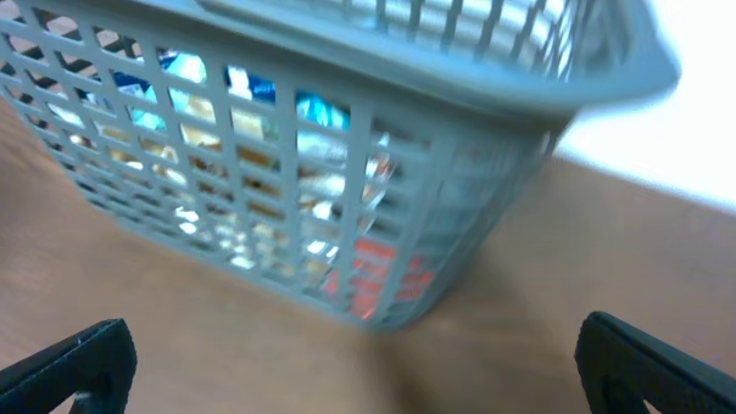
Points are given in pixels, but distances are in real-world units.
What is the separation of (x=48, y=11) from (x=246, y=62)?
110 millimetres

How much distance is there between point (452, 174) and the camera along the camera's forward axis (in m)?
0.173

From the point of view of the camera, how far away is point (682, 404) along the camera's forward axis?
63 mm

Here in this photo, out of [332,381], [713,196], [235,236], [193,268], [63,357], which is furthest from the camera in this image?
[713,196]

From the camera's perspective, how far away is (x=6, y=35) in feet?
0.693

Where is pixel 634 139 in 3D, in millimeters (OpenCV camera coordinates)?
(354, -90, 520)

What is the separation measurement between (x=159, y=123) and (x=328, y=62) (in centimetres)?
13.1

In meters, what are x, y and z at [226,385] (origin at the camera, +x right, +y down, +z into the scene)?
(-0.112, 0.140, 0.311)

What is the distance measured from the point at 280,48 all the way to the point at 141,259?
0.311 meters

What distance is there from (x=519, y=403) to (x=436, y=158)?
0.264m

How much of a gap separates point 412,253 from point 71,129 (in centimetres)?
23.8

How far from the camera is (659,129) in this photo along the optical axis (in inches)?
19.67

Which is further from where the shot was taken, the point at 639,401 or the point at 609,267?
the point at 609,267

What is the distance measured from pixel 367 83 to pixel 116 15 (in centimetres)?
11.5

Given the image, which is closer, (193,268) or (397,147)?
(397,147)

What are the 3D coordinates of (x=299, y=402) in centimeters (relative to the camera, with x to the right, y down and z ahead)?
(-5.4, 15.3, 30.9)

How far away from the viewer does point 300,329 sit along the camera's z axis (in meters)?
0.350

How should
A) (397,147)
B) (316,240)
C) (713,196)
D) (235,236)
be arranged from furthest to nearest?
(713,196) → (235,236) → (316,240) → (397,147)

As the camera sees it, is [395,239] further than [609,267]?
No

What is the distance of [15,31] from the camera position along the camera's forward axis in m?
0.202

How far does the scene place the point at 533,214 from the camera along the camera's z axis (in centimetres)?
48.9

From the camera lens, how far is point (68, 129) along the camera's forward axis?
260mm

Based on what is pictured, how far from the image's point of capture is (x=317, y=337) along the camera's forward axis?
347 millimetres
